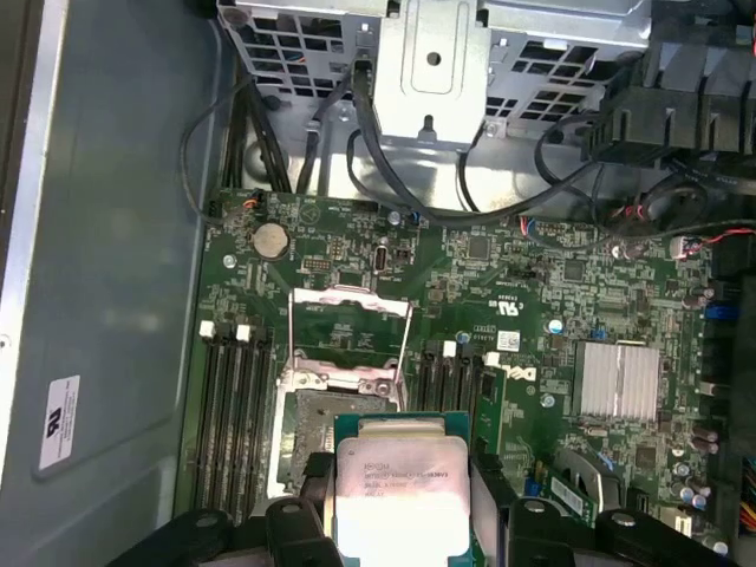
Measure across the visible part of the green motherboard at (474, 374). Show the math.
True span ~ 29.8 cm
Endpoints: (192, 351), (695, 392)
Span in the image = sqrt((695 - 192)**2 + (392 - 351)**2) = 505 px
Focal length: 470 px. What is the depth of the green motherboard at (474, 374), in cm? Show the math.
Depth = focal length * true span / span in the image = 470 * 29.8 / 505 = 27.7 cm
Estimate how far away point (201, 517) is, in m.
0.105
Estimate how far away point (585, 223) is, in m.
0.281
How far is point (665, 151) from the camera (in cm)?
21.3
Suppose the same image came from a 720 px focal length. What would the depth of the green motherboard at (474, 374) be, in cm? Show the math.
Depth = focal length * true span / span in the image = 720 * 29.8 / 505 = 42.5 cm
